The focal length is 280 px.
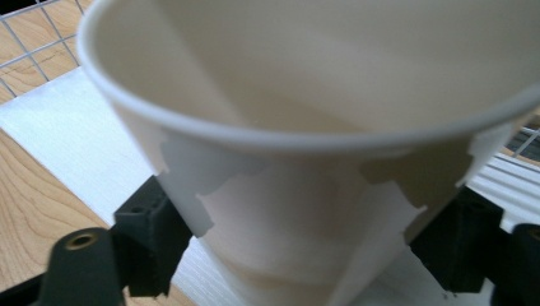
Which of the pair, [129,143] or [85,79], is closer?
[129,143]

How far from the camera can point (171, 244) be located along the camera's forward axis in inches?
2.90

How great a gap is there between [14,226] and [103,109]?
0.283 feet

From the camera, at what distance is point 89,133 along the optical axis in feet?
0.58

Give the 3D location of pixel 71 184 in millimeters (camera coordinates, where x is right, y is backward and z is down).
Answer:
(-109, -152, 17)

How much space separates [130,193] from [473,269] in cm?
14.7

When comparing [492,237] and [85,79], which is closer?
[492,237]

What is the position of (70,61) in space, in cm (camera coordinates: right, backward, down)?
(-19.4, -26.8, -8.9)

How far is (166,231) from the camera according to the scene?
71 millimetres

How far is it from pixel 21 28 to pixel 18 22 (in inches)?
0.80

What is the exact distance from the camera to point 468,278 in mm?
70

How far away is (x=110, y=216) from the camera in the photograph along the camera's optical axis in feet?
0.45

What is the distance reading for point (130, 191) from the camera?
14.7 cm

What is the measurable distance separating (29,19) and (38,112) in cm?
23.3

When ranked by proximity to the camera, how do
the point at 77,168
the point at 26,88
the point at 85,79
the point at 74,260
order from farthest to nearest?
1. the point at 26,88
2. the point at 85,79
3. the point at 77,168
4. the point at 74,260

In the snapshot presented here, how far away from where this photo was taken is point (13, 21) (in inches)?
13.16

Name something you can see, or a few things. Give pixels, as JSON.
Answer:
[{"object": "cup", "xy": [306, 128]}]

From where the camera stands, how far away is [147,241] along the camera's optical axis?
6.7 cm
